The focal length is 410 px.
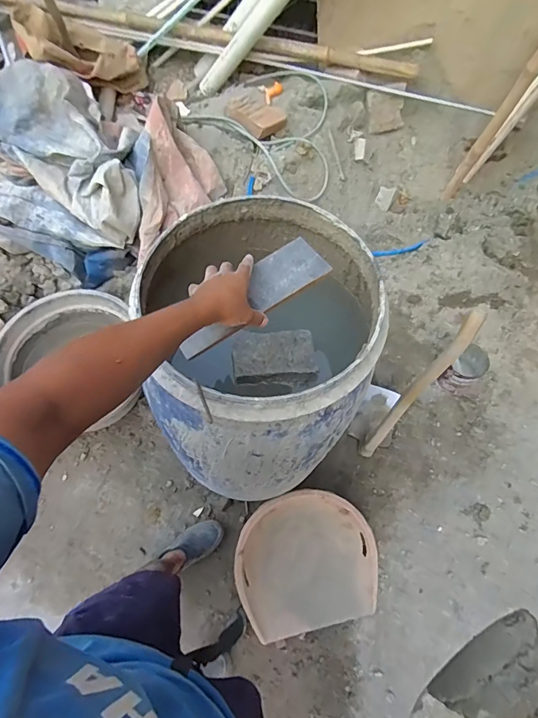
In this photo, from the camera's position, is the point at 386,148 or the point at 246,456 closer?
the point at 246,456

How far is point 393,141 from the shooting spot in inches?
89.97

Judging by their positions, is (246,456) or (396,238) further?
(396,238)

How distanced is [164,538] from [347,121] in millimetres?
2110

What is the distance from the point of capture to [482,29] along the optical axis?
209.8 centimetres

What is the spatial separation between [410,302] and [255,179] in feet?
2.979

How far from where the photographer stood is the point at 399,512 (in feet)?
4.749

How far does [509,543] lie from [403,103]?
2.128 metres

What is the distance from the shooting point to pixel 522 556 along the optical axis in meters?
1.394

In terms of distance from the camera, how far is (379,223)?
2109 mm

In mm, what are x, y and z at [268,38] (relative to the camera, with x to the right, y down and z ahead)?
(-1, -1634, 2103)

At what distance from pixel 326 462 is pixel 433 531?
16.79 inches

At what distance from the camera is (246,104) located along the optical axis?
2.034 m

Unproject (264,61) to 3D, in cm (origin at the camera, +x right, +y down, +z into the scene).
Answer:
(-2.3, -156.1, 216.4)

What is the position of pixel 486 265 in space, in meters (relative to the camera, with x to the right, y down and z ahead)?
(0.975, -0.421, 1.852)

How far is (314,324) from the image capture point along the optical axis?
878 mm

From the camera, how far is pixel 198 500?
144.9cm

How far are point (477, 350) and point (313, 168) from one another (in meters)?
1.153

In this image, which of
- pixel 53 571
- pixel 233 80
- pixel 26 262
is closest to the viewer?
pixel 53 571

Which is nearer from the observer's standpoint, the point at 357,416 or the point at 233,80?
the point at 357,416

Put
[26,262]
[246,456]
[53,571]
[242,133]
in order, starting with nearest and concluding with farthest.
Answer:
[246,456] < [53,571] < [26,262] < [242,133]

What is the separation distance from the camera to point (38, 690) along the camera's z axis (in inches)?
8.41

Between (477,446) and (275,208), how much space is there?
1.277 metres
